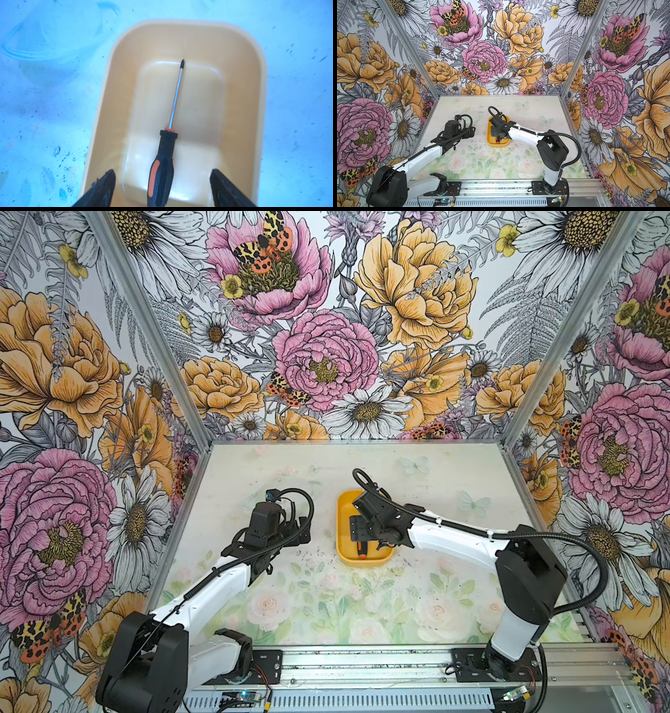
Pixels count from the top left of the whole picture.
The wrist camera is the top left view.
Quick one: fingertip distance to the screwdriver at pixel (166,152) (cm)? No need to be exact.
6

